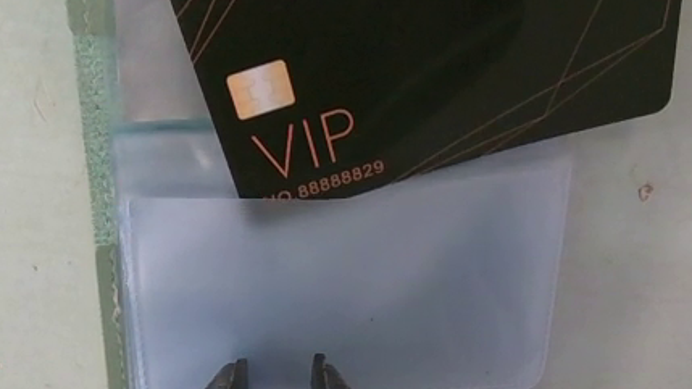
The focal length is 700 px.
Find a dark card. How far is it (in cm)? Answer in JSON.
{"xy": [394, 60], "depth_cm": 12.3}
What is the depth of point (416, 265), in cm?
14.8
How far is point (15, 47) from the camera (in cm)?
12.9
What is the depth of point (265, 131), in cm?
12.8
